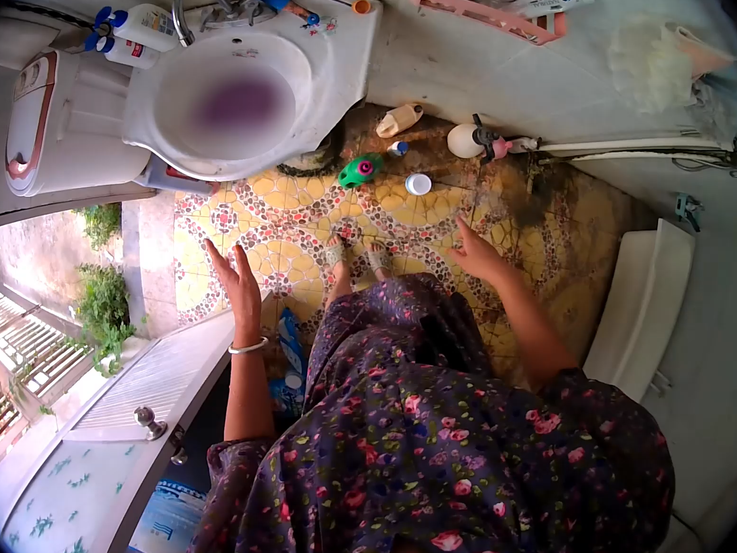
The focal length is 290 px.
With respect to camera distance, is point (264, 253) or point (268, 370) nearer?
point (264, 253)

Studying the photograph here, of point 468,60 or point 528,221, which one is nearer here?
point 468,60

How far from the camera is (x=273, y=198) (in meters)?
1.256

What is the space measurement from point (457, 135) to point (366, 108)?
41.7 centimetres

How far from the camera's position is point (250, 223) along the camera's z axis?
128.5 cm

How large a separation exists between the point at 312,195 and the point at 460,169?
708mm

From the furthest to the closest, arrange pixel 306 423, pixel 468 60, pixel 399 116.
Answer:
1. pixel 399 116
2. pixel 468 60
3. pixel 306 423

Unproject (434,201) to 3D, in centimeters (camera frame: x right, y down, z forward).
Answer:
(31.3, -35.2, 132.3)

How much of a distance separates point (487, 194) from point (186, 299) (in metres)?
1.689

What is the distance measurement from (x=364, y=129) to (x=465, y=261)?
96.3cm

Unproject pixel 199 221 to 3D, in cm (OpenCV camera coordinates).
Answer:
(-83.2, -26.9, 124.9)

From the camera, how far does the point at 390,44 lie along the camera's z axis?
1.935 ft

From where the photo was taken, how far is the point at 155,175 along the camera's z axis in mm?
729

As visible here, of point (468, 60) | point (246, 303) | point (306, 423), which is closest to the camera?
point (306, 423)

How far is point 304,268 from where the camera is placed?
136.9 cm

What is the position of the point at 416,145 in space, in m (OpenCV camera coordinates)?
(0.223, -0.601, 1.239)

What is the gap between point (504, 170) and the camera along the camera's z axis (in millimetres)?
1311

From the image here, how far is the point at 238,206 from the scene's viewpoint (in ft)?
4.113

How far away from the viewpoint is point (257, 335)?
43.3cm

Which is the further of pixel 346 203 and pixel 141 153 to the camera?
pixel 346 203

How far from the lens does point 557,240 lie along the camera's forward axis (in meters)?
1.442

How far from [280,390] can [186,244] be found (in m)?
0.942

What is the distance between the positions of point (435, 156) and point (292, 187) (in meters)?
0.679
